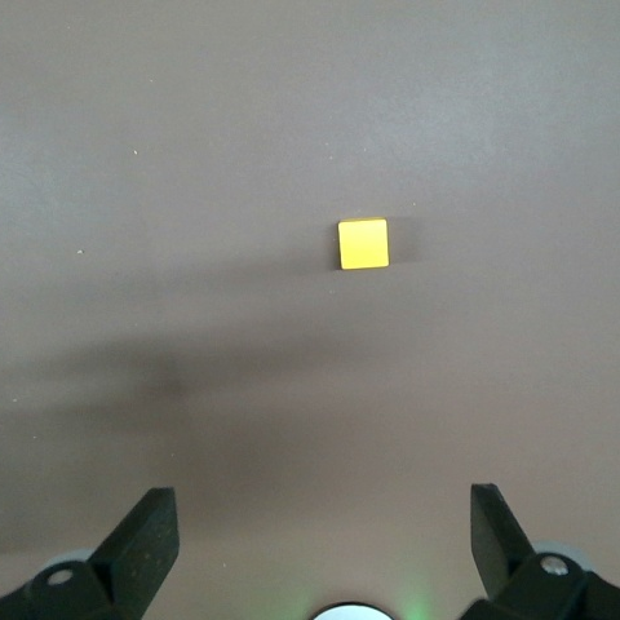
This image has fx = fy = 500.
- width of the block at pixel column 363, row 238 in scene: 52mm.
